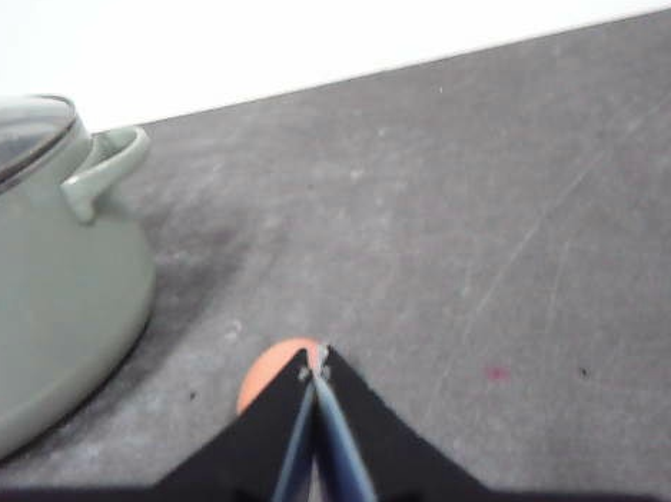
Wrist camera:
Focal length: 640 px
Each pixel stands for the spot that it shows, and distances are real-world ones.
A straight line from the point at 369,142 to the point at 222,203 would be 14.6 centimeters long.
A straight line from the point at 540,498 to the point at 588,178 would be 41.5 centimeters long.
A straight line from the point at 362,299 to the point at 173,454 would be 13.7 centimeters long.
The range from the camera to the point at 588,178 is 43.8 centimeters.
